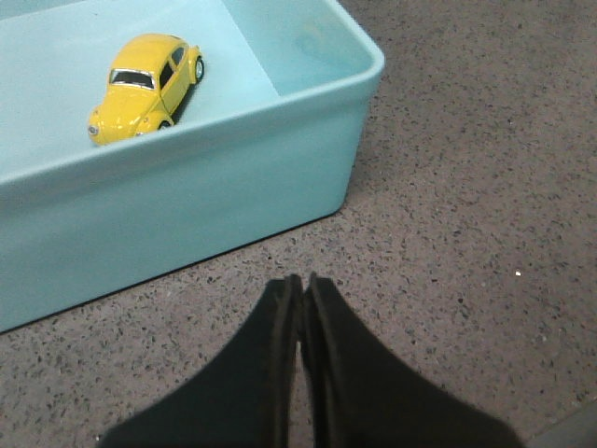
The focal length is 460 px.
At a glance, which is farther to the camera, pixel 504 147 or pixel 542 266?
pixel 504 147

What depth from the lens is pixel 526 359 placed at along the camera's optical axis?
0.21m

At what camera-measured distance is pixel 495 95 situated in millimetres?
322

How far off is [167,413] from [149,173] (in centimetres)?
12.4

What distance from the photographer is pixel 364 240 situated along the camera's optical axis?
254 mm

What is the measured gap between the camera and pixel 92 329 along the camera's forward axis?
8.91 inches

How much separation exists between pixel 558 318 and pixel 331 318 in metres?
0.18

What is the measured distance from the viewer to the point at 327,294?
110mm

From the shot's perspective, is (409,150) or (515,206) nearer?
(515,206)

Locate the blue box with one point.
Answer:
(233, 177)

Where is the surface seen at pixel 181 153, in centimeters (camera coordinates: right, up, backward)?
(-4.4, 1.9, -17.1)

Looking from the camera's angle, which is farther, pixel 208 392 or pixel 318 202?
pixel 318 202

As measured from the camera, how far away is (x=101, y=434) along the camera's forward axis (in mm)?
198

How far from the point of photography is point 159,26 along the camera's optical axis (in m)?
0.38

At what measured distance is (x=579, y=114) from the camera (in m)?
0.31

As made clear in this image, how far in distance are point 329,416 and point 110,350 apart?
0.18m

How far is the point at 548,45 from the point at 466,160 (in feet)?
0.48

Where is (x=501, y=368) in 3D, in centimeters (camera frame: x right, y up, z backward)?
(9.3, -7.6, -21.2)

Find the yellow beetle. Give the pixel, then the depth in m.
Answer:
(144, 86), 0.284 m
